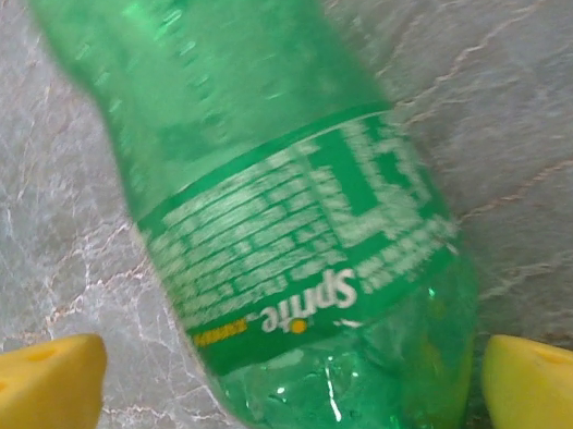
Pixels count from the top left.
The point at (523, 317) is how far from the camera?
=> I'd estimate 10.0 cm.
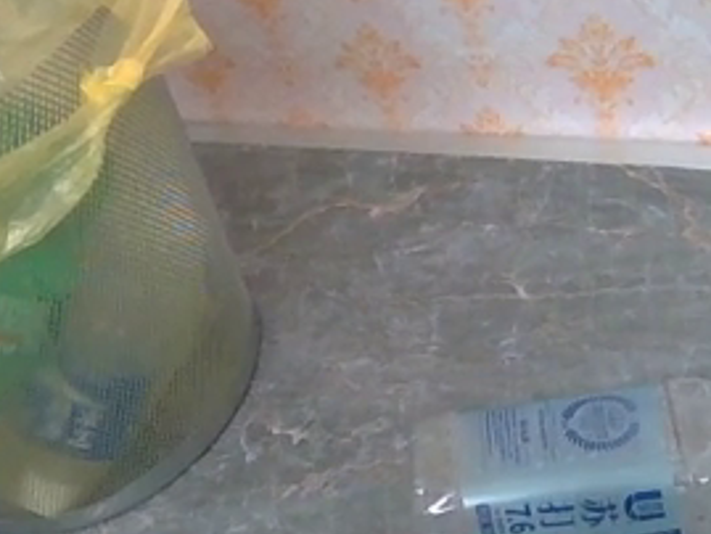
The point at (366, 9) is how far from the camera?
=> I'd estimate 65.0 cm.
